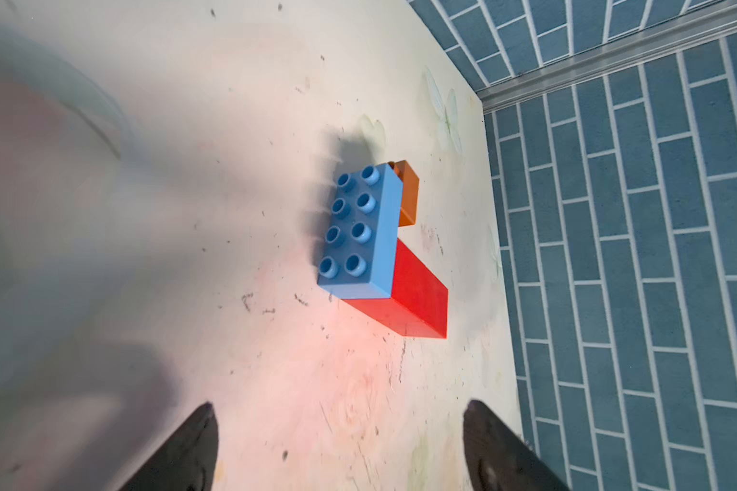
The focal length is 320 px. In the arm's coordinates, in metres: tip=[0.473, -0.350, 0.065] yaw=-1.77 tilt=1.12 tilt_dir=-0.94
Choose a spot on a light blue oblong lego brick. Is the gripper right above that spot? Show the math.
Light blue oblong lego brick: at (371, 286)
Spot straight below the gripper: (246, 388)
Error right in the image ≈ 0.040 m
Error up in the image ≈ 0.036 m
Image right, in the arm's axes = (cos(yaw), sin(yaw)) = (cos(-1.77), sin(-1.77)) = (-0.198, -0.980)
Image up, in the arm's axes = (-sin(yaw), cos(yaw)) = (0.980, -0.198)
Move = error right × image right + error up × image up = 0.040 × (-0.198, -0.980) + 0.036 × (0.980, -0.198) = (0.027, -0.046) m
Target = tip + move = (0.473, -0.350) + (0.027, -0.046) = (0.500, -0.396) m
Length of the move = √(0.027² + (-0.046)²) = 0.053 m
Lined up (within 0.02 m)? 0.053 ≥ 0.02, so no
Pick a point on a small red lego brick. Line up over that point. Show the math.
Small red lego brick: at (413, 312)
Spot straight below the gripper: (246, 388)
Error right in the image ≈ 0.079 m
Error up in the image ≈ 0.025 m
Image right, in the arm's axes = (cos(yaw), sin(yaw)) = (cos(-1.77), sin(-1.77)) = (-0.198, -0.980)
Image up, in the arm's axes = (-sin(yaw), cos(yaw)) = (0.980, -0.198)
Move = error right × image right + error up × image up = 0.079 × (-0.198, -0.980) + 0.025 × (0.980, -0.198) = (0.009, -0.082) m
Target = tip + move = (0.473, -0.350) + (0.009, -0.082) = (0.482, -0.432) m
Length of the move = √(0.009² + (-0.082)²) = 0.082 m
Already lined up (within 0.02 m)? 0.082 ≥ 0.02, so no
